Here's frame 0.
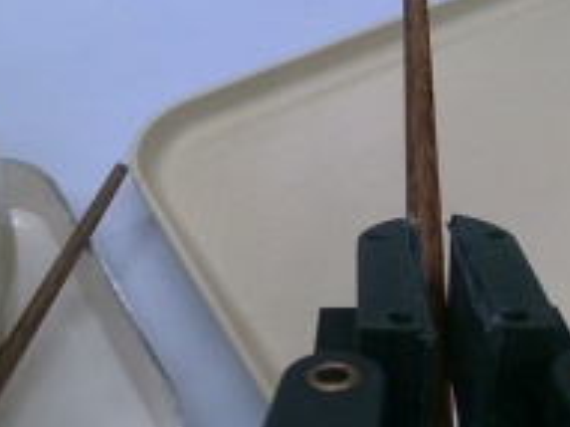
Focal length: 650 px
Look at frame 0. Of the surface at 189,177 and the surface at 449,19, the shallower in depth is the surface at 189,177.
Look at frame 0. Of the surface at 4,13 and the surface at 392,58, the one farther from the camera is the surface at 4,13.
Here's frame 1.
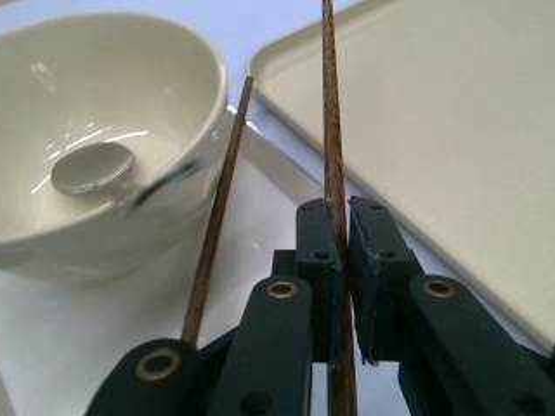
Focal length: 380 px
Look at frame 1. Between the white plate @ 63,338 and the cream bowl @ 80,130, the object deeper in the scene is the cream bowl.
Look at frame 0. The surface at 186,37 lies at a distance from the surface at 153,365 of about one hundred eighty-five millimetres.
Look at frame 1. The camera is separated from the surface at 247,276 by one hundred sixty-three millimetres.
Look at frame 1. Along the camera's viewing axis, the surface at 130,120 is one hundred ninety-six millimetres out.
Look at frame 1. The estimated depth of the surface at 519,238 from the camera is one hundred sixty-three millimetres.
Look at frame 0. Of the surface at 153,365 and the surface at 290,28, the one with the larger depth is the surface at 290,28.
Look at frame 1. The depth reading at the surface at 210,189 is one hundred fifty-six millimetres.
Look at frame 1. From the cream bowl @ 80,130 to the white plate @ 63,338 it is ninety-nine millimetres.
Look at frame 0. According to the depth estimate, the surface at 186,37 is three hundred seventeen millimetres from the camera.
